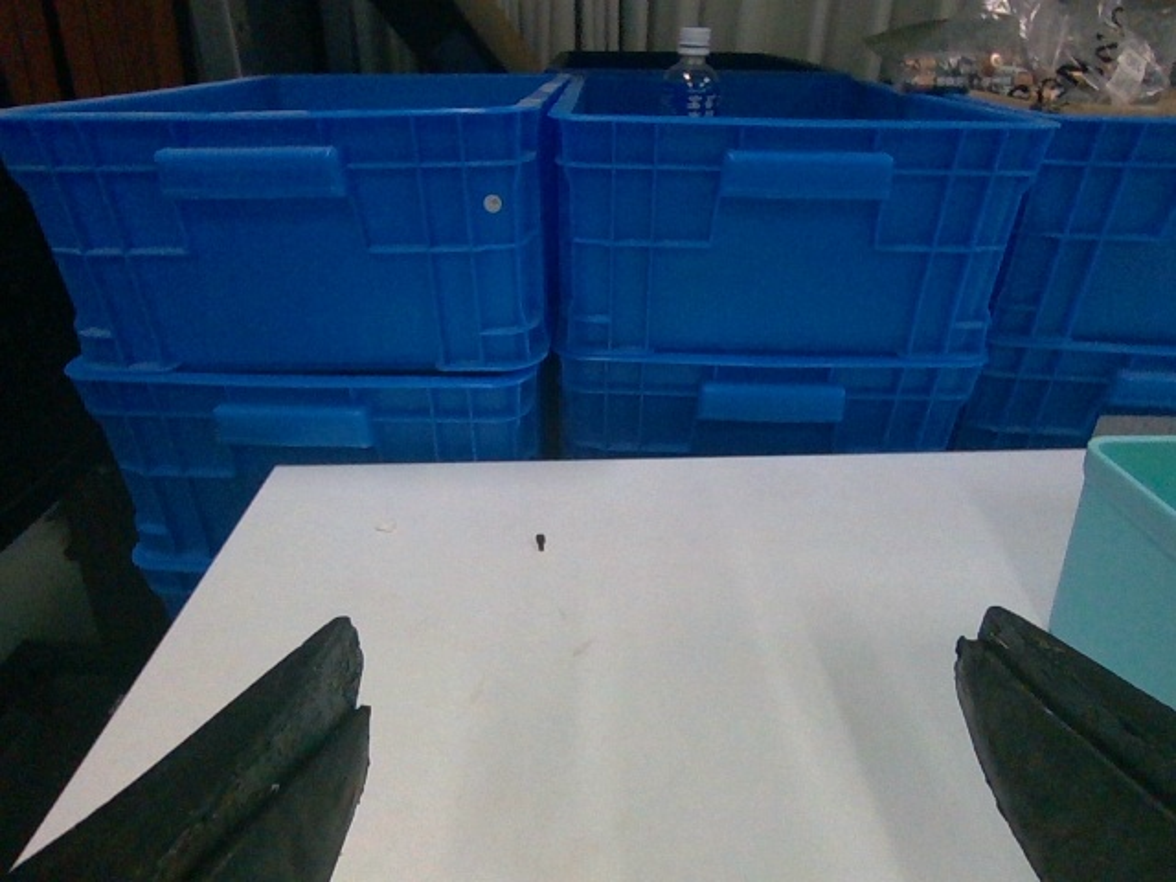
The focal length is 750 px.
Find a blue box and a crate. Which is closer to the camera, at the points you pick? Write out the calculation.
Blue box: pixel (658, 405), depth ≈ 54.1 cm
Crate: pixel (296, 225), depth ≈ 43.5 cm
Compare the depths: 43.5 < 54.1
Answer: crate
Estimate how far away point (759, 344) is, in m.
0.52
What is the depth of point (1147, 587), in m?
0.28
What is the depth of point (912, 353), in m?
0.53
